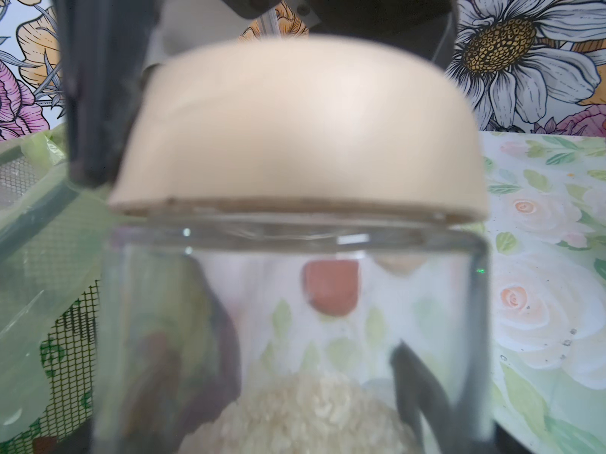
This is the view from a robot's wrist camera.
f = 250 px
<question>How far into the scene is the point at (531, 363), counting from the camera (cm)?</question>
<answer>~26 cm</answer>
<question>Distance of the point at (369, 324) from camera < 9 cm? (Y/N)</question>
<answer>Y</answer>
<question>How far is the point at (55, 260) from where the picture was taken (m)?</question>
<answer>~0.12 m</answer>
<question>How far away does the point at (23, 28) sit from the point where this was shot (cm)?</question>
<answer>~35 cm</answer>
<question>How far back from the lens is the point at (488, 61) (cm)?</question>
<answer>~49 cm</answer>
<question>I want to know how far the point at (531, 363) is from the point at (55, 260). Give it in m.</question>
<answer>~0.38 m</answer>
